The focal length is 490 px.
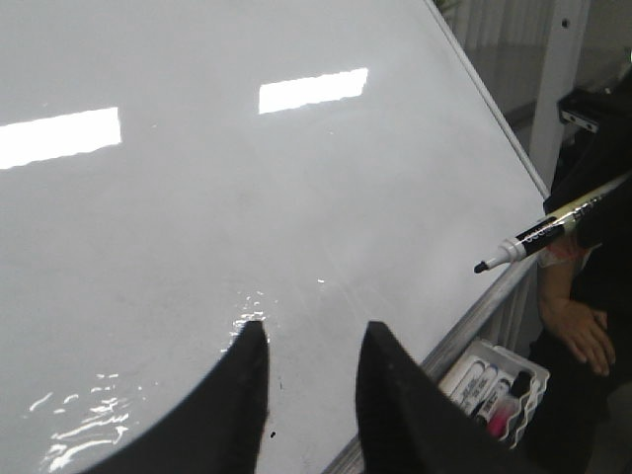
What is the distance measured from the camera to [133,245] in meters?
0.276

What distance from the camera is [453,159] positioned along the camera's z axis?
1.729 feet

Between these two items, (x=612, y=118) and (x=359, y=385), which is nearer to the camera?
(x=359, y=385)

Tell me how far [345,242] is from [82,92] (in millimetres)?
207

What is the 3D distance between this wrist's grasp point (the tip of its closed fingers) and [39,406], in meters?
0.171

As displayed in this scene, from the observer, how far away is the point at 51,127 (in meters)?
0.272

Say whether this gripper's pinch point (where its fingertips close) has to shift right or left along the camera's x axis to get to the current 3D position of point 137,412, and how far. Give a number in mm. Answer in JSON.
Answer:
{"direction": "left", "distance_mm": 89}

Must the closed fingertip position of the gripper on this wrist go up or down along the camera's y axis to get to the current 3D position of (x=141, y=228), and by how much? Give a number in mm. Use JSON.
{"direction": "up", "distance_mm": 26}

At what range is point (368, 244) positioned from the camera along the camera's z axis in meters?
0.396

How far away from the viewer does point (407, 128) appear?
19.29 inches

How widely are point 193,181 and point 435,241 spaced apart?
242 mm

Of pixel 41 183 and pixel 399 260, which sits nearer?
pixel 41 183

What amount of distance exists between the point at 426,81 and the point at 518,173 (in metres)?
0.176

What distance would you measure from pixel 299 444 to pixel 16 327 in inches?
6.49

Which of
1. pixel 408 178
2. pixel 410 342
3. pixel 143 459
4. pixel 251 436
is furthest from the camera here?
pixel 408 178

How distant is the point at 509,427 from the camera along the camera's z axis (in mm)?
549

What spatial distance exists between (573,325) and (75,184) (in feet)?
3.696

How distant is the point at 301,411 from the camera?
0.978ft

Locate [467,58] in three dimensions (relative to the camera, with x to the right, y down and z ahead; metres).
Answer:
(0.193, -0.203, 0.627)

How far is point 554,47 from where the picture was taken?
0.578m

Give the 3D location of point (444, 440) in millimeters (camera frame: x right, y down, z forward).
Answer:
(18, 32, 70)

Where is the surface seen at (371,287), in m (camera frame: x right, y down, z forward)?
(0.043, 0.056, 0.382)

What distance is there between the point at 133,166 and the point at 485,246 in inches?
14.36

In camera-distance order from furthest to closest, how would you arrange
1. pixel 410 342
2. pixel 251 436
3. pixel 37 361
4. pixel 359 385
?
pixel 410 342 → pixel 37 361 → pixel 359 385 → pixel 251 436

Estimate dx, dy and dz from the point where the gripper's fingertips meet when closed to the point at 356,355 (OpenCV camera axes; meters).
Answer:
(0.029, 0.065, 0.229)

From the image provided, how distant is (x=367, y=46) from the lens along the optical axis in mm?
496
